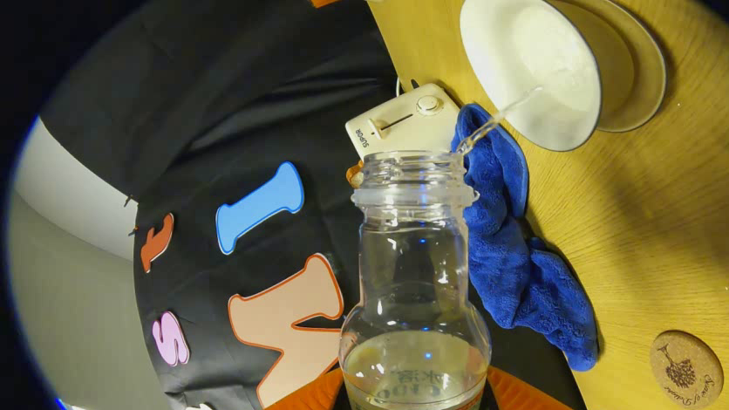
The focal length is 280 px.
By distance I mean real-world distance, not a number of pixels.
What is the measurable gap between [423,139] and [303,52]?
0.41 metres

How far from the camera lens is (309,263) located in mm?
540

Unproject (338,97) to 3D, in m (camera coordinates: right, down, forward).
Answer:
(-0.063, -0.260, 0.555)

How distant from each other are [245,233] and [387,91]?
46.5cm

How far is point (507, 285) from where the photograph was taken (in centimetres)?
24.7

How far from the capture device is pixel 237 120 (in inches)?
22.00

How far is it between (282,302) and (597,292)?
0.54m

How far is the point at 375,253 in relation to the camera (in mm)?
85

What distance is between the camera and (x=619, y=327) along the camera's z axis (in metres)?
0.15

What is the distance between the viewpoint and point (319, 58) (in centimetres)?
52.9

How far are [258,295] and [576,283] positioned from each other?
575mm

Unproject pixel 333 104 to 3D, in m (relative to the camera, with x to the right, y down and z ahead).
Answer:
(-0.073, -0.242, 0.558)

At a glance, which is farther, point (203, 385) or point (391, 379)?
point (203, 385)

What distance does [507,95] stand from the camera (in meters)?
0.13

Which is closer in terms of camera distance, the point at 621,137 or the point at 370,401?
the point at 370,401

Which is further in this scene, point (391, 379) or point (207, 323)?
point (207, 323)

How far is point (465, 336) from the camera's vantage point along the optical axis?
2.98 inches
